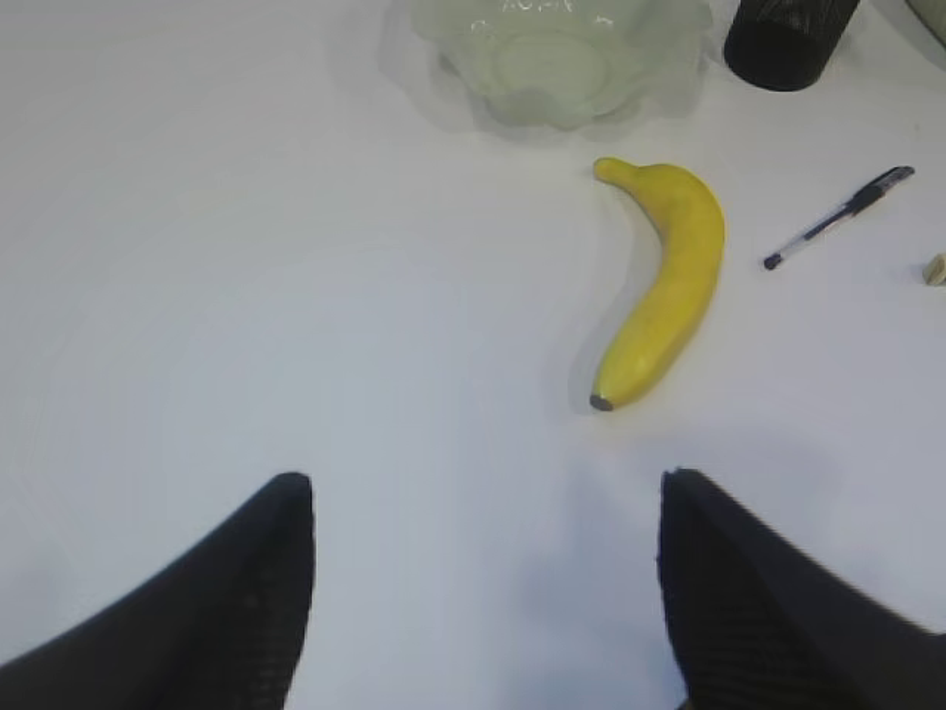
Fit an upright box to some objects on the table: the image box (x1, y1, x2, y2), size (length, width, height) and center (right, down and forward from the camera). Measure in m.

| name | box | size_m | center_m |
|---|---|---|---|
| yellow banana | [591, 158, 726, 411] | [0.194, 0.072, 0.039] | [0.112, -0.050, 0.447] |

